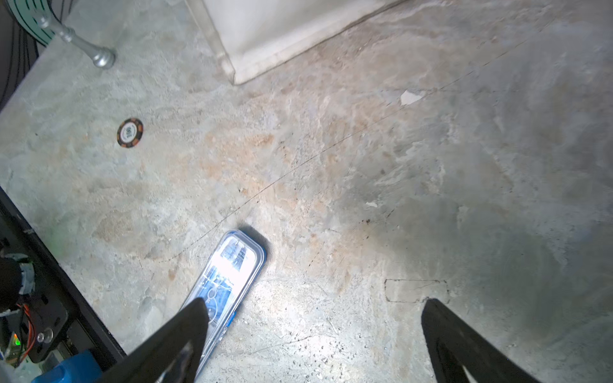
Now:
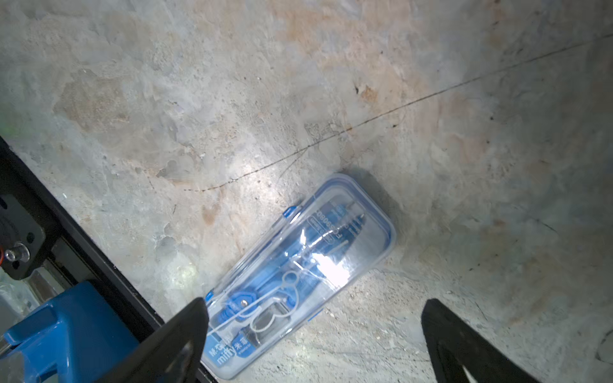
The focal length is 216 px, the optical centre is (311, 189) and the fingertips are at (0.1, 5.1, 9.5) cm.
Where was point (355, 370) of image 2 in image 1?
[266, 364]
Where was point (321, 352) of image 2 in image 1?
[243, 356]
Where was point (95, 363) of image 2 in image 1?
out of view
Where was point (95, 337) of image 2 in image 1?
out of view
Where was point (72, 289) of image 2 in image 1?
[76, 356]
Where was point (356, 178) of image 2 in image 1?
[243, 230]
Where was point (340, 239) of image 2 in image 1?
[236, 263]
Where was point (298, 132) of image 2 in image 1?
[216, 215]
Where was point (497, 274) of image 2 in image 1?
[322, 264]
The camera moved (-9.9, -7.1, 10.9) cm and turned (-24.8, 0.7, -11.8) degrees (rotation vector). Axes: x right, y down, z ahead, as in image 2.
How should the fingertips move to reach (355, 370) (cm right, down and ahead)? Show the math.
Match in image 1: (266, 364)
Lens distortion: small
With the camera's turn undone = (266, 364) rotated by (24.8, -0.7, 11.8) degrees = (252, 235)
Disparity in y = 235 - 370 = -135 px
Pixels from centre = 235 - 189 = 46 px
Depth = (focal length × move down - pixels from centre × move ahead) / disparity = (216 × (-7.1) - 46 × 10.9) / (-135) = (-1533.6 - 501.4) / (-135) = -2035 / (-135) = 15.1 cm
Right of the camera ≈ 3.0 cm
Down from the camera ≈ 11.9 cm
From the fingertips = (right, down, depth) - fingertips = (3.0, 11.9, 15.1) - (0.1, 5.1, 9.5) = (2.9, 6.8, 5.6) cm
Between the fingers? no
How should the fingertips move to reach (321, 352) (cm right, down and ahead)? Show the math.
Match in image 1: (243, 356)
Lens distortion: small
With the camera's turn undone = (243, 356) rotated by (24.8, -0.7, 11.8) degrees = (234, 226)
Disparity in y = 226 - 352 = -126 px
Pixels from centre = 226 - 189 = 37 px
Depth = (focal length × move down - pixels from centre × move ahead) / disparity = (216 × (-7.1) - 37 × 10.9) / (-126) = (-1533.6 - 403.3) / (-126) = -1936.9 / (-126) = 15.4 cm
Right of the camera ≈ 0.7 cm
Down from the camera ≈ 10.9 cm
From the fingertips = (right, down, depth) - fingertips = (0.7, 10.9, 15.4) - (0.1, 5.1, 9.5) = (0.6, 5.8, 5.9) cm
Between the fingers? no
